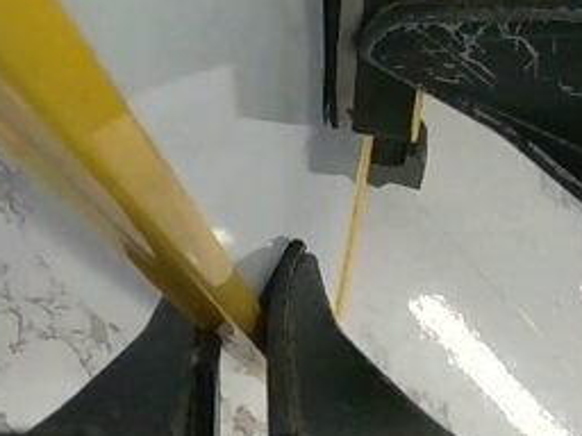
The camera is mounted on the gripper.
The surface at (392, 48) sits 14.4 centimetres from the camera.
Measured from the camera, the surface at (562, 132) is 15.0 centimetres away.
distance from the surface at (46, 275) to the surface at (562, 132) is roughly 14.1 centimetres
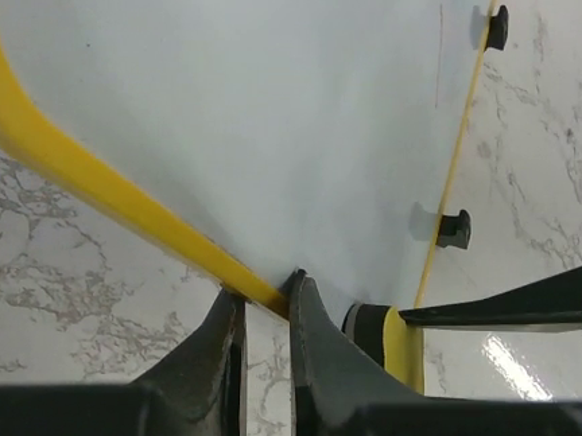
The surface at (217, 390) sits 7.7 centimetres from the camera.
Measured from the camera, the surface at (345, 236) is 17.4 centimetres away.
distance from the surface at (495, 4) to the surface at (499, 185) is roughly 12.9 centimetres
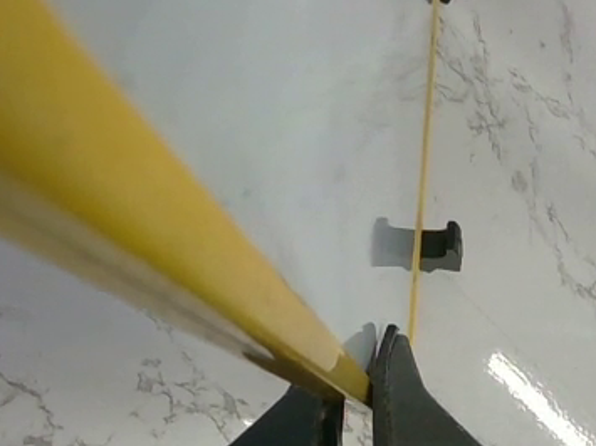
The surface at (393, 217) sits 30.5 centimetres from the camera.
Measured from the camera, the surface at (531, 186) is 36.5 centimetres away.
distance from the surface at (402, 312) to the surface at (568, 191) is roughly 15.4 centimetres
